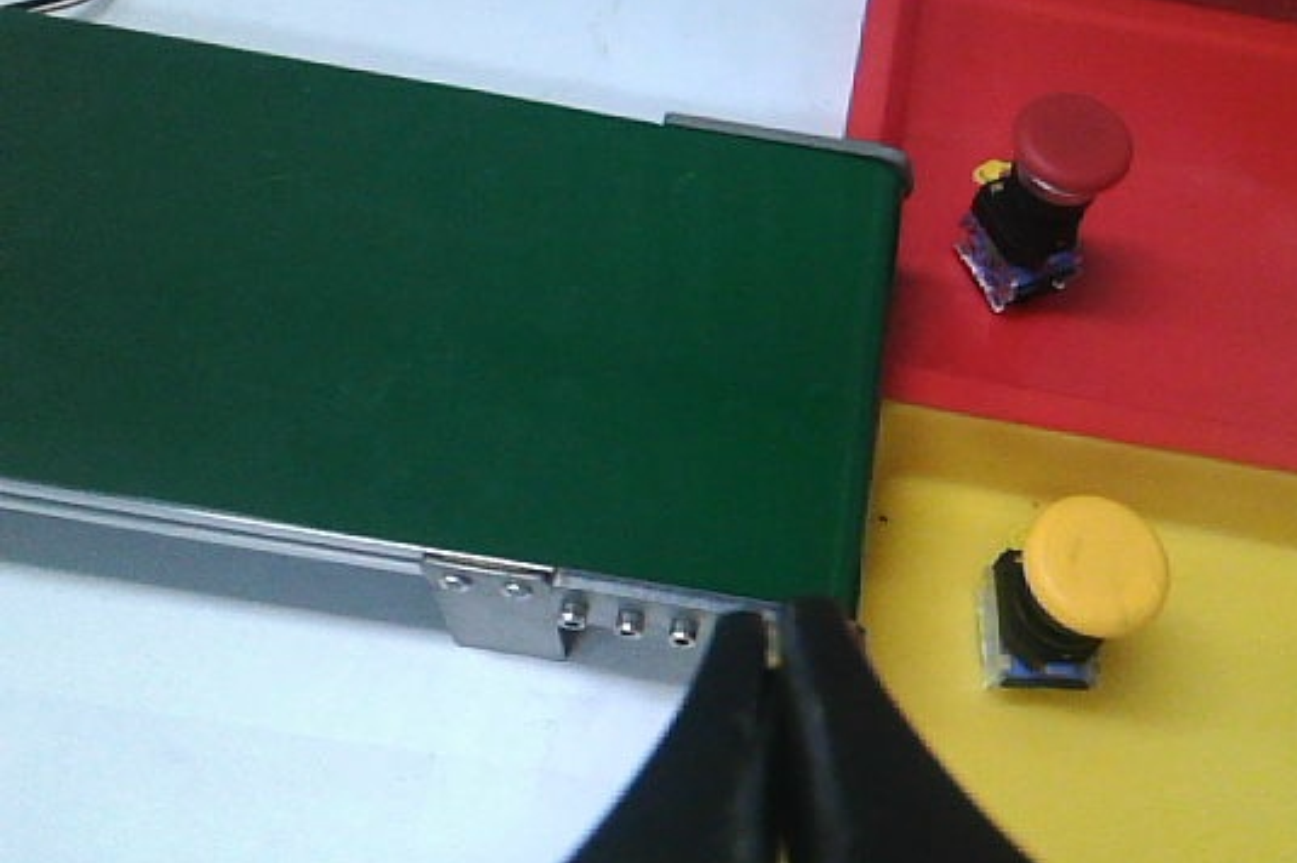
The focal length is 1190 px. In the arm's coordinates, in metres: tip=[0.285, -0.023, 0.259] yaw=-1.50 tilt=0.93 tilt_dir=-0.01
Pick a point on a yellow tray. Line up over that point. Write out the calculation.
Yellow tray: at (1295, 789)
Where the gripper would land: below the picture
Error right in the picture ≈ 0.174 m
Error up in the picture ≈ 0.052 m
Picture right, in the arm's axes = (cos(yaw), sin(yaw)) = (cos(-1.50), sin(-1.50)) = (0.071, -0.997)
Picture up, in the arm's axes = (-sin(yaw), cos(yaw)) = (0.997, 0.071)
Move = error right × picture right + error up × picture up = 0.174 × (0.071, -0.997) + 0.052 × (0.997, 0.071) = (0.064, -0.170) m
New position = tip + move = (0.285, -0.023) + (0.064, -0.170) = (0.349, -0.193) m
Distance to move = √(0.064² + (-0.170)²) = 0.182 m
Lined up before the move (within 0.02 m)? 0.182 ≥ 0.02, so no
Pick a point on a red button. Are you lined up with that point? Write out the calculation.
Red button: at (1070, 136)
Where the gripper would land: below the picture
Error right in the picture ≈ 0.106 m
Error up in the picture ≈ 0.226 m
Picture right, in the arm's axes = (cos(yaw), sin(yaw)) = (cos(-1.50), sin(-1.50)) = (0.071, -0.997)
Picture up, in the arm's axes = (-sin(yaw), cos(yaw)) = (0.997, 0.071)
Move = error right × picture right + error up × picture up = 0.106 × (0.071, -0.997) + 0.226 × (0.997, 0.071) = (0.233, -0.090) m
New position = tip + move = (0.285, -0.023) + (0.233, -0.090) = (0.518, -0.113) m
Distance to move = √(0.233² + (-0.090)²) = 0.250 m
Lined up (within 0.02 m)? 0.250 ≥ 0.02, so no
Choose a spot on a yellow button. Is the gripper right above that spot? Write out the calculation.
Yellow button: at (1096, 566)
Where the gripper would land: below the picture
Error right in the picture ≈ 0.098 m
Error up in the picture ≈ 0.089 m
Picture right, in the arm's axes = (cos(yaw), sin(yaw)) = (cos(-1.50), sin(-1.50)) = (0.071, -0.997)
Picture up, in the arm's axes = (-sin(yaw), cos(yaw)) = (0.997, 0.071)
Move = error right × picture right + error up × picture up = 0.098 × (0.071, -0.997) + 0.089 × (0.997, 0.071) = (0.096, -0.091) m
New position = tip + move = (0.285, -0.023) + (0.096, -0.091) = (0.381, -0.114) m
Distance to move = √(0.096² + (-0.091)²) = 0.132 m
Lined up (within 0.02 m)? 0.132 ≥ 0.02, so no
